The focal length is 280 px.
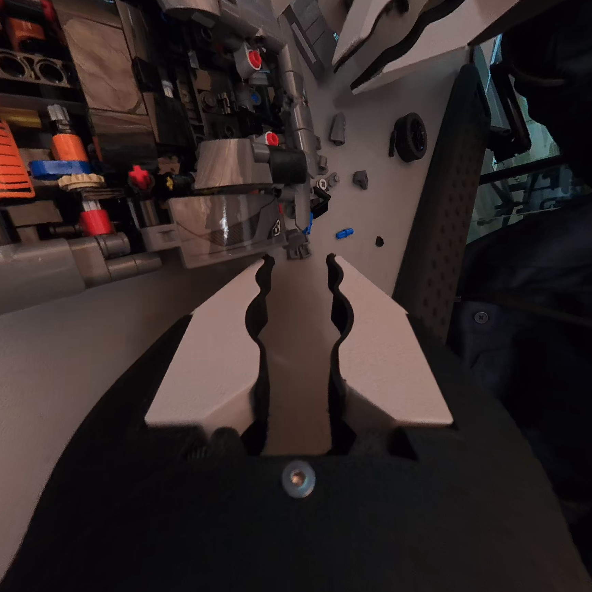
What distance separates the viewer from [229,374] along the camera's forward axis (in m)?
0.074

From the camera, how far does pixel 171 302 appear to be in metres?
0.135

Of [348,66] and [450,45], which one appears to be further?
[348,66]

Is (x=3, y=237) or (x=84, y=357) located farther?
(x=84, y=357)

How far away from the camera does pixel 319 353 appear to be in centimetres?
20.3

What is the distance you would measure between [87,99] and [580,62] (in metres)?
0.460

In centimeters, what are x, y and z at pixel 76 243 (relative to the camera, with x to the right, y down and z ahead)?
(-6.5, -1.6, 8.2)

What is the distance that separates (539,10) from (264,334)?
21.8cm

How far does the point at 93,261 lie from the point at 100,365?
0.056 m

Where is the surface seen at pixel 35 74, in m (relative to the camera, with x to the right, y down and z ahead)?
(-0.071, -0.061, 0.075)

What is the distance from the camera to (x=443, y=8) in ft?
0.447

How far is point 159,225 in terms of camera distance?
3.51 inches

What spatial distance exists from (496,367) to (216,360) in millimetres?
350

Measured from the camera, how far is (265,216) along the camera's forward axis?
0.118 metres

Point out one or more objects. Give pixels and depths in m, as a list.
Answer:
- blue pin [344,233]: 0.210 m
- wheel [409,137]: 0.252 m

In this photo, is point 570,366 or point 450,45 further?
point 570,366

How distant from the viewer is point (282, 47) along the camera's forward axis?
4.59 inches

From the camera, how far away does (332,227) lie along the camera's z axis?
0.208 meters
